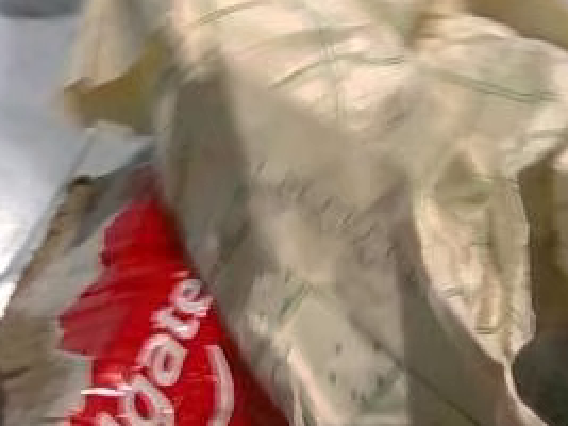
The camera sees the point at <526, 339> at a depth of 0.10 metres.
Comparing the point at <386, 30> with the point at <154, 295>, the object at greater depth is the point at <386, 30>.
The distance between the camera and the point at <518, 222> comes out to 0.11 metres.
